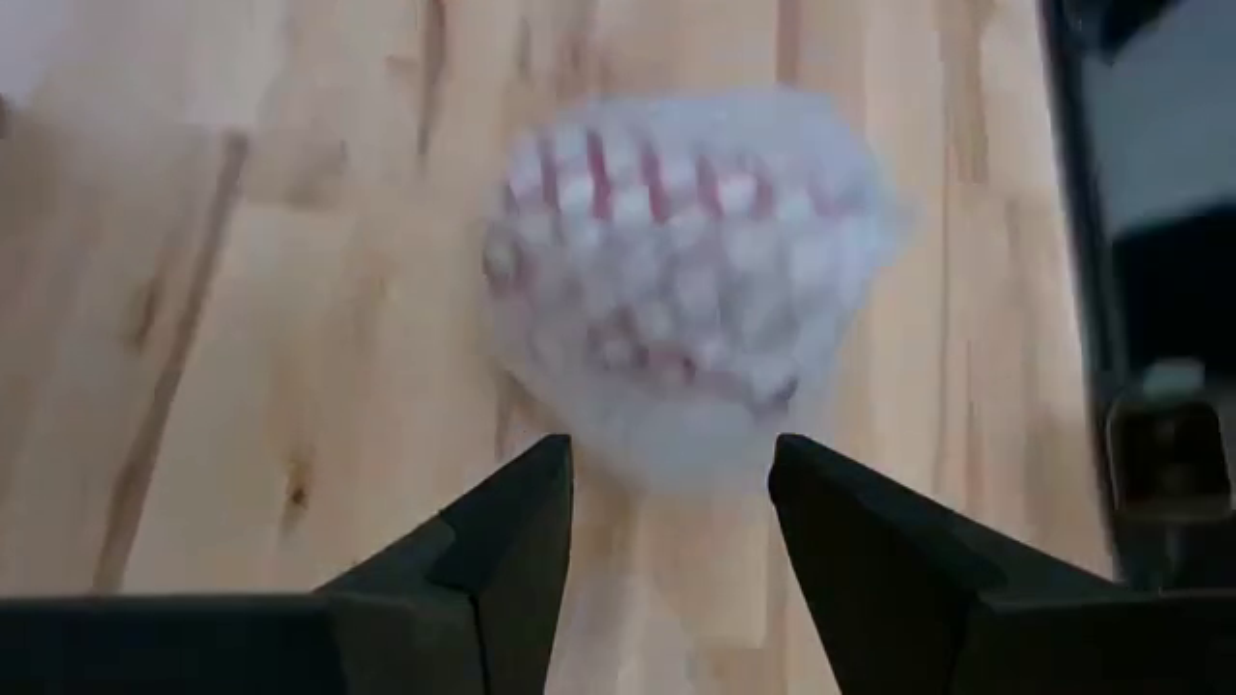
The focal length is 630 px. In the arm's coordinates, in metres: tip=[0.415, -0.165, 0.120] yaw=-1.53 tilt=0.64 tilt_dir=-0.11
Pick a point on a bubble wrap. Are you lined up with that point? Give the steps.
Bubble wrap: pixel (692, 234)
Where the gripper would land, going straight down: (613, 498)
Offset right in the image ≈ 0.014 m
Offset up in the image ≈ 0.067 m
Image right, in the arm's axes = (cos(yaw), sin(yaw)) = (cos(-1.53), sin(-1.53)) = (0.041, -0.999)
Image up, in the arm's axes = (-sin(yaw), cos(yaw)) = (0.999, 0.041)
Move = offset right × image right + offset up × image up = 0.014 × (0.041, -0.999) + 0.067 × (0.999, 0.041) = (0.068, -0.011) m
New position = tip + move = (0.415, -0.165) + (0.068, -0.011) = (0.483, -0.176) m
Distance to move = √(0.068² + (-0.011)²) = 0.069 m
Lined up (within 0.02 m)? 0.069 ≥ 0.02, so no
